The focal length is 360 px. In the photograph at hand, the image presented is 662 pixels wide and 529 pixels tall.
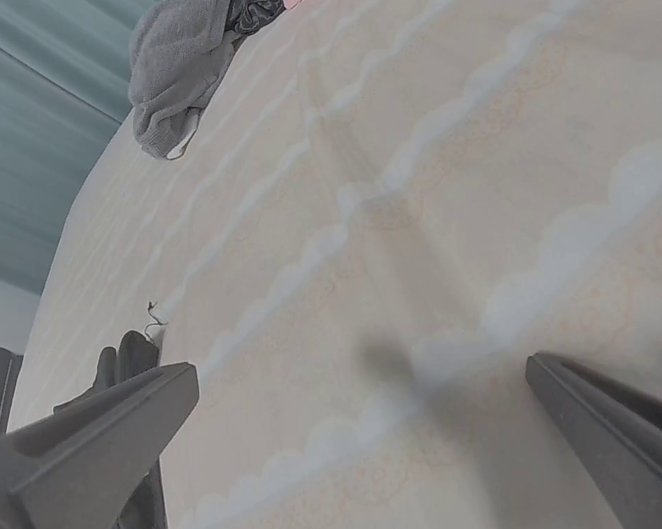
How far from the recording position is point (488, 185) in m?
0.116

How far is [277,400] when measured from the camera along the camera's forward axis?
0.504ft

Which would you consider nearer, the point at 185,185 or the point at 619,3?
the point at 619,3

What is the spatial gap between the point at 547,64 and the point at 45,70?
1.906 m

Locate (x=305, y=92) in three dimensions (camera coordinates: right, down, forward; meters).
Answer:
(-0.018, -0.115, 0.226)

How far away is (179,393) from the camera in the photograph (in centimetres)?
9.1

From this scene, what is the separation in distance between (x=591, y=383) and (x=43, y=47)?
192.1 cm

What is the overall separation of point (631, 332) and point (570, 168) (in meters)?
0.052

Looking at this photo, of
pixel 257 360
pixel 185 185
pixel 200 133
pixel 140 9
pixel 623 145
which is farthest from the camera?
pixel 140 9

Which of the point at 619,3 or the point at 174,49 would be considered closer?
the point at 619,3

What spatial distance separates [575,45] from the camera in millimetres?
102

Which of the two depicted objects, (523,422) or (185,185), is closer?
(523,422)

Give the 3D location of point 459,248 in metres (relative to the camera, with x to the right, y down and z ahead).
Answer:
(0.043, -0.004, 0.117)

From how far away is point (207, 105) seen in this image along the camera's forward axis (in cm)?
40.7

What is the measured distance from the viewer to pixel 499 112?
4.72 inches

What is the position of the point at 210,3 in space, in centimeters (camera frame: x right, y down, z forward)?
(-16.0, -32.0, 37.0)

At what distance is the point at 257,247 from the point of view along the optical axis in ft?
0.666

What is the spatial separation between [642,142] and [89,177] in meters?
1.595

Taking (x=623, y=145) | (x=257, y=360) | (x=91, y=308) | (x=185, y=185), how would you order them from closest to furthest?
(x=623, y=145), (x=257, y=360), (x=185, y=185), (x=91, y=308)

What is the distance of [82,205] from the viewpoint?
1036mm

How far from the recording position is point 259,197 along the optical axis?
220mm

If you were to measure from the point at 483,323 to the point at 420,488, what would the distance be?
0.053 m

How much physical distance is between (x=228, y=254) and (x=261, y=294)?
53mm
